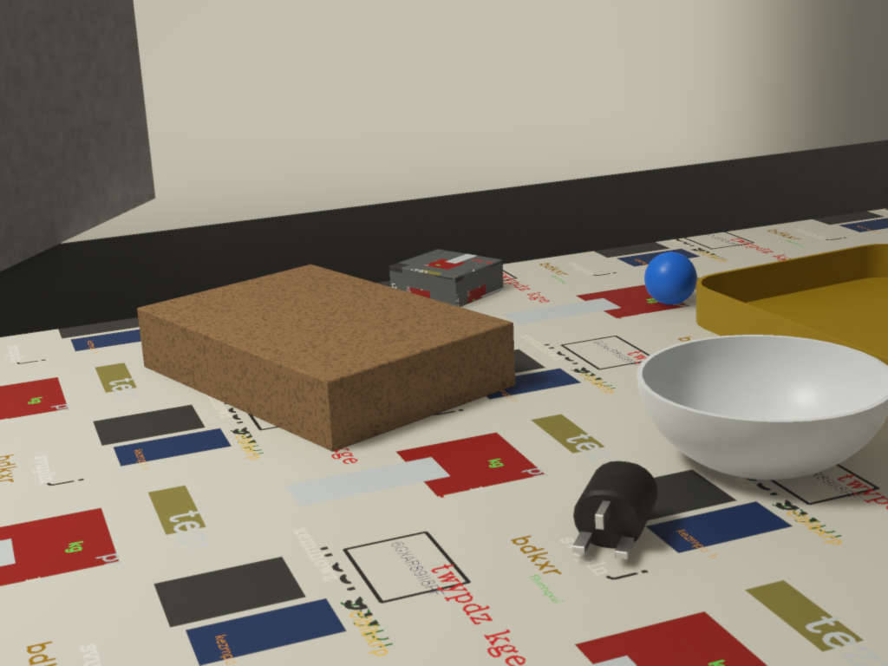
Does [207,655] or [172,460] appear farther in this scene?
[172,460]

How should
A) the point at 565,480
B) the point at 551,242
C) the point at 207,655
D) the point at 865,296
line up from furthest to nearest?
the point at 551,242 > the point at 865,296 > the point at 565,480 > the point at 207,655

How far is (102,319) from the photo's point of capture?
14.155 ft

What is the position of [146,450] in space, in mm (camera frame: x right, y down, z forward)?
(-189, 75, 845)

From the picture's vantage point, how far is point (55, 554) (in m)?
0.713

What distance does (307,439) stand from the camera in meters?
0.847

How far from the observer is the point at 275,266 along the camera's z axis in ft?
15.925

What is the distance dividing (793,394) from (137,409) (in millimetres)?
438

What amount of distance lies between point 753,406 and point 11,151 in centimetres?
460.2

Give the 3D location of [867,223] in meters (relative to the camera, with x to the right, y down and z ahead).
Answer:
(0.421, -0.109, 1.322)

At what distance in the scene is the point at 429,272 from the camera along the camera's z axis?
3.663 feet

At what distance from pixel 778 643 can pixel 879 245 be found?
1.989ft

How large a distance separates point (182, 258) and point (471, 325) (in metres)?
4.245

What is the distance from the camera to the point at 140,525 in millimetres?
741

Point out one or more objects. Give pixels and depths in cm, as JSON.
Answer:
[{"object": "box", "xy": [448, 277], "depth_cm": 110.3}, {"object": "ball", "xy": [670, 277], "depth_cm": 106.8}]

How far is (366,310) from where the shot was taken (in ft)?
3.129

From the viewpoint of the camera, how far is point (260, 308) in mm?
970

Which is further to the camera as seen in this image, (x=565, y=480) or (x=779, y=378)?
(x=779, y=378)
